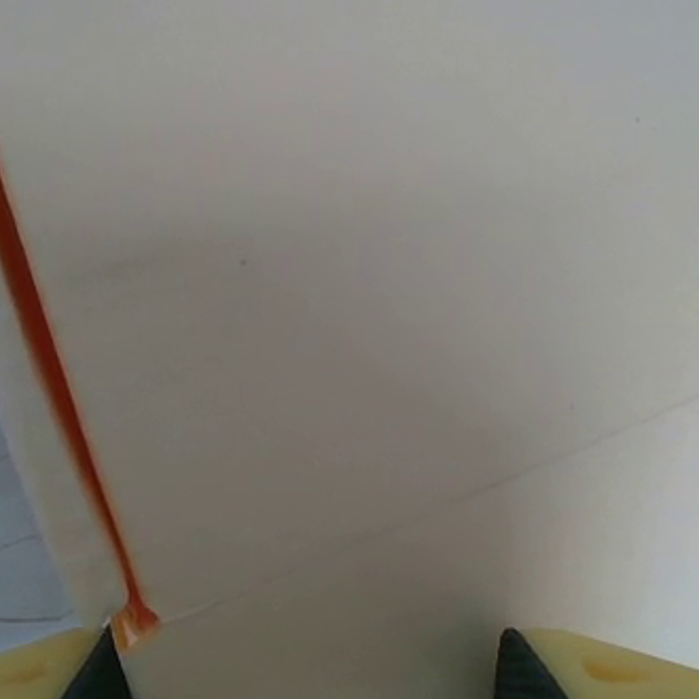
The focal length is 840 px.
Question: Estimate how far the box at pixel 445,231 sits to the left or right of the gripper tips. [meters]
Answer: 0.013 to the right

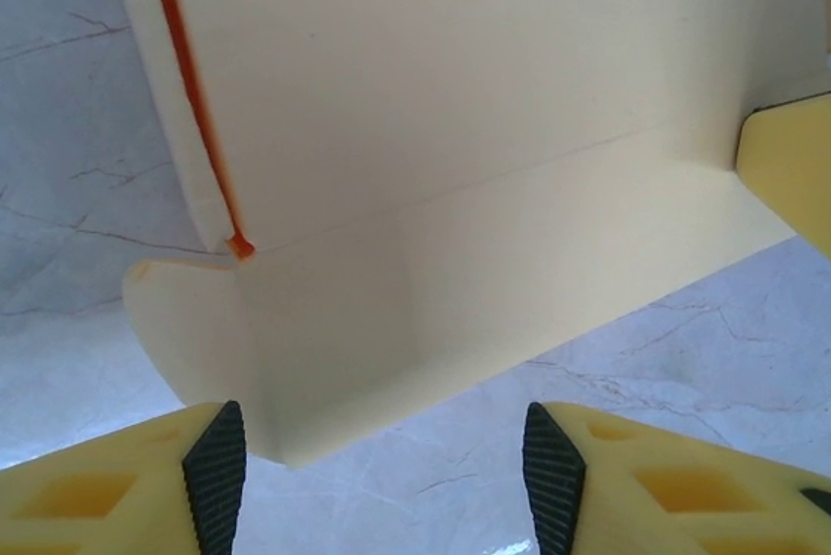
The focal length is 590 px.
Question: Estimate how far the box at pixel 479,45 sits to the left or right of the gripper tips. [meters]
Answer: 0.017 to the right

